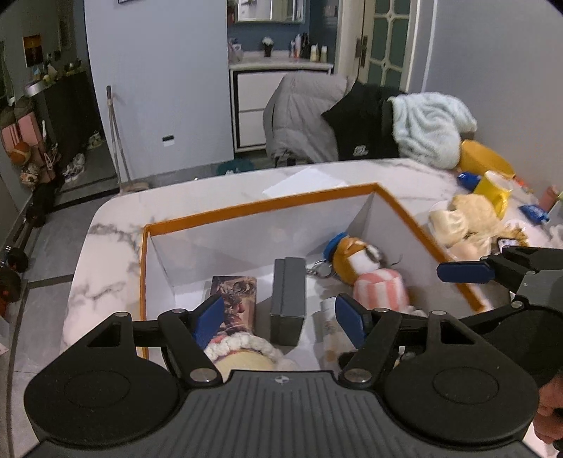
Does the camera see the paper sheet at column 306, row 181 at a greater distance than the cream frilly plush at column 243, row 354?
yes
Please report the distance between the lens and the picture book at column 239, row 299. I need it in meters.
roughly 0.302 meters
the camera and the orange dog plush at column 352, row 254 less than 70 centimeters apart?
yes
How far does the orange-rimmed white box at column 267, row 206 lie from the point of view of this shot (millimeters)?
roughly 298 millimeters
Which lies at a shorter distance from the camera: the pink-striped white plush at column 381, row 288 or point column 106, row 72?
the pink-striped white plush at column 381, row 288
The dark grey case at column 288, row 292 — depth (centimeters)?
roughly 25.4 centimeters
